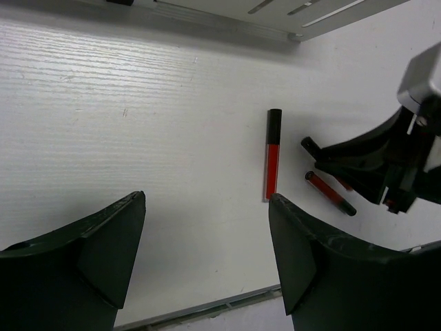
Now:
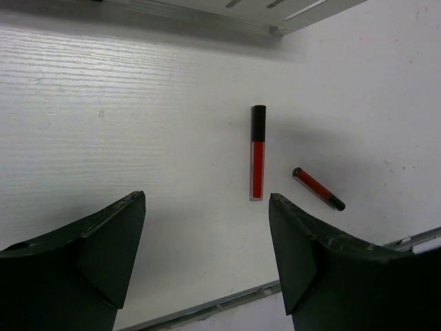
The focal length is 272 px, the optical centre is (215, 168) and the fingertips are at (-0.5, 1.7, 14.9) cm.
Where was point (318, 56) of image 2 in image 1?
[333, 63]
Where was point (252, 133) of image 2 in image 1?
[268, 136]
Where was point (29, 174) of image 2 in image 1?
[56, 167]
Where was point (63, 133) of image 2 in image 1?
[89, 129]
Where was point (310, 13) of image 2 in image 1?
[328, 21]
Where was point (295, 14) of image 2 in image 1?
[314, 21]
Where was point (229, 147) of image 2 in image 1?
[245, 149]
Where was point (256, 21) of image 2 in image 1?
[276, 27]
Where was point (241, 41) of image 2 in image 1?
[260, 46]
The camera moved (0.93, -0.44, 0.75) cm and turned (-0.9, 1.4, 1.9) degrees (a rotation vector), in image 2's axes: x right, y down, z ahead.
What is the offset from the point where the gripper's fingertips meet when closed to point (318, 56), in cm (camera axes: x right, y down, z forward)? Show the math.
Same point in image 1: (333, 63)
Lens distortion: small
Without the rotation = (333, 63) rotated by (0.9, -1.4, -1.9) degrees = (322, 55)
Disparity in x = 322 − 318 = 4 px, too small to triangulate
Estimated depth ≈ 32.7 cm
Right of the camera = (x − centre x) × depth ÷ focal length = (318 − 215) × 32.7 ÷ 272 = 12.4 cm
Down from the camera = (y − centre y) × depth ÷ focal length = (56 − 168) × 32.7 ÷ 272 = -13.5 cm
From the fingertips = (right, down, depth) − fingertips = (12.4, -13.5, 32.7) − (-0.5, 1.7, 14.9) = (12.9, -15.2, 17.8) cm
If I closed now, would that point be between the fingertips? no
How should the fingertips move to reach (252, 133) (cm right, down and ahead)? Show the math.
Same point in image 1: (268, 136)
Lens distortion: small
Without the rotation = (268, 136) rotated by (0.9, -1.4, -1.9) degrees = (260, 130)
Disparity in x = 260 − 252 = 8 px, too small to triangulate
Estimated depth ≈ 29.7 cm
Right of the camera = (x − centre x) × depth ÷ focal length = (252 − 215) × 29.7 ÷ 272 = 4.0 cm
Down from the camera = (y − centre y) × depth ÷ focal length = (133 − 168) × 29.7 ÷ 272 = -3.8 cm
From the fingertips = (right, down, depth) − fingertips = (4.0, -3.8, 29.7) − (-0.5, 1.7, 14.9) = (4.5, -5.5, 14.8) cm
If I closed now, would that point be between the fingertips? no
